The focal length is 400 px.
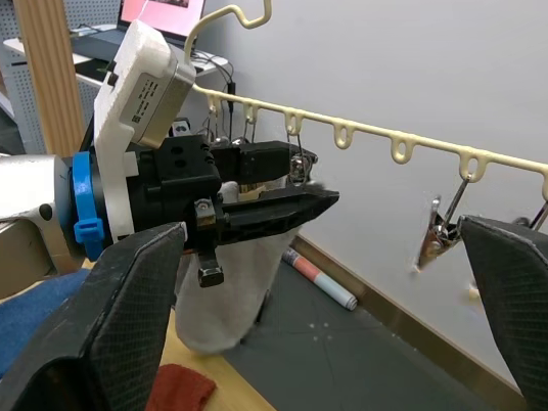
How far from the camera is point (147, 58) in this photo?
14.5 cm

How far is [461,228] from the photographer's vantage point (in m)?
0.108

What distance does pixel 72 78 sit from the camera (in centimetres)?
45.9

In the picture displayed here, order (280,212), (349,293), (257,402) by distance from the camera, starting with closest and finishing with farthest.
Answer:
(280,212) < (257,402) < (349,293)

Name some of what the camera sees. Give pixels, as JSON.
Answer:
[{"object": "hanging grey sock", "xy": [227, 298]}]

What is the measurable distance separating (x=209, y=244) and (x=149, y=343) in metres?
0.112

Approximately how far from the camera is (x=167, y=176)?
184 mm

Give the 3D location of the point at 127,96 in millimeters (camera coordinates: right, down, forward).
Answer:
(-56, -42, 152)

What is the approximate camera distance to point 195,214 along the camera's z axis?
188mm

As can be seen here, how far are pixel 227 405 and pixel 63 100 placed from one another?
36.7cm

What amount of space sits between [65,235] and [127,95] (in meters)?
0.070

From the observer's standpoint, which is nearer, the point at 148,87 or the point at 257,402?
the point at 148,87

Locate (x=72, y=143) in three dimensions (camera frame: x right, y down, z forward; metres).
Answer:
(-0.244, -0.075, 0.487)

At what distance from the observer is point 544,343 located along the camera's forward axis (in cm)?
7.2

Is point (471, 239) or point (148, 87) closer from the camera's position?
point (471, 239)

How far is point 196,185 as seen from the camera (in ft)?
0.615

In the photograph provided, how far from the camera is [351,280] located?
46.56 inches

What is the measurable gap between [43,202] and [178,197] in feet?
0.180
